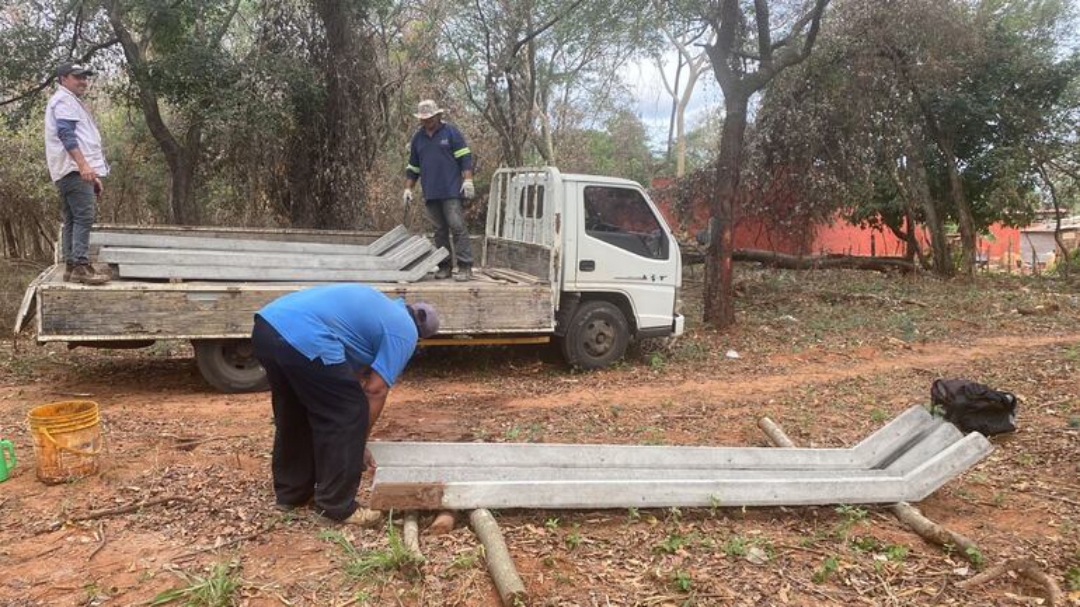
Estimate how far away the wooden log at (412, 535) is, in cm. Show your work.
Edge pixels: (410, 511), (415, 559)
Real size ≈ 23.4 cm
Size in pixels = √((415 - 410)² + (559 - 511)²) = 48 px
Focal length ≈ 760 px
Depth = focal length × real size / size in pixels = 760 × 23.4 / 48 = 370.5 cm
